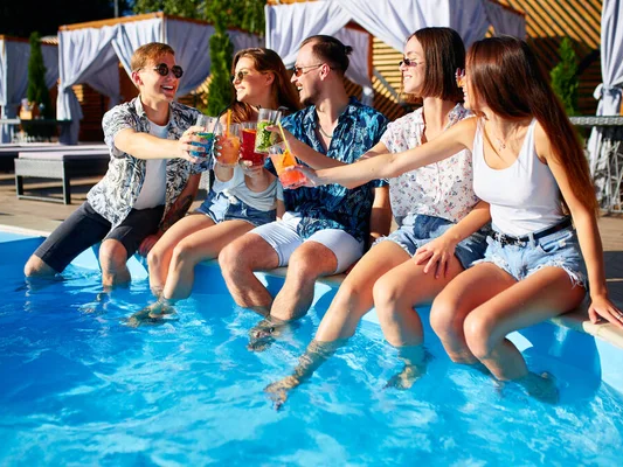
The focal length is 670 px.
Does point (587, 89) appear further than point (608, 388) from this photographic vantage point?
Yes

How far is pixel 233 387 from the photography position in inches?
112

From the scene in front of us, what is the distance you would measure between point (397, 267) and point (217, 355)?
104cm

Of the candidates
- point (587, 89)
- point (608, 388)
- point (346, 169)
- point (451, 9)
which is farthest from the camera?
point (587, 89)

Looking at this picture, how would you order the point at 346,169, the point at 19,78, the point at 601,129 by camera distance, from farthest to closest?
the point at 19,78 → the point at 601,129 → the point at 346,169

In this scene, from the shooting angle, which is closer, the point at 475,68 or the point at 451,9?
the point at 475,68

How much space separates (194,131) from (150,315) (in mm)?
1128

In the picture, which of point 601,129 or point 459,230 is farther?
point 601,129

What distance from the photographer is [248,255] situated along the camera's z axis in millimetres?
3389

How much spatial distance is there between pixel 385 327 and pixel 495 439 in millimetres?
604

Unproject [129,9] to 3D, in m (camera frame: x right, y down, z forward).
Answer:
(-10.71, -13.14, 39.17)

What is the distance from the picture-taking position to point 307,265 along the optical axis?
313cm

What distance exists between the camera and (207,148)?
307 centimetres

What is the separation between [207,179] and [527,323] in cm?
540

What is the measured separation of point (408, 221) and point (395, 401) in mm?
922

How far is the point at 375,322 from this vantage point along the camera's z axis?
3.29m

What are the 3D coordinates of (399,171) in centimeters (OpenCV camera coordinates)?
(39, -28, 299)

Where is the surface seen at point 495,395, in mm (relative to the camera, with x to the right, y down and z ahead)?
(717, 633, 2614)

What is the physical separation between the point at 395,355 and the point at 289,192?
1.22 meters

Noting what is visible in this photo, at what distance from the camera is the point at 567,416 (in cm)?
252

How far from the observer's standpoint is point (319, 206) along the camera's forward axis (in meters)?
3.62

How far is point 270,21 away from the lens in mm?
11872

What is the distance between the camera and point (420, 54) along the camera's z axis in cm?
306
